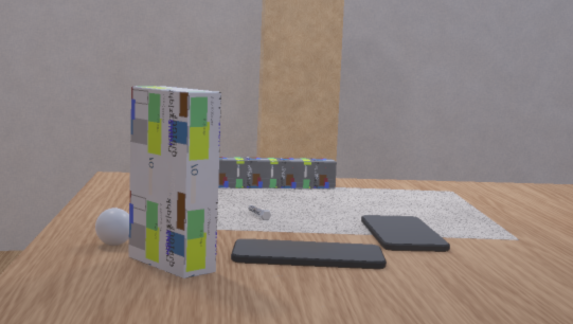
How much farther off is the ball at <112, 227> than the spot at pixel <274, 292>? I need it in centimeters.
around 12.0 cm
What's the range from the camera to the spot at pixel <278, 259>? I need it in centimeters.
around 79.7 cm
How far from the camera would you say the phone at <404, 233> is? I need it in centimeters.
around 92.8 cm
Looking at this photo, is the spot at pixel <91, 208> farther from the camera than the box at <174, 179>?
yes
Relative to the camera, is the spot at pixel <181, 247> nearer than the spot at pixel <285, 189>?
yes
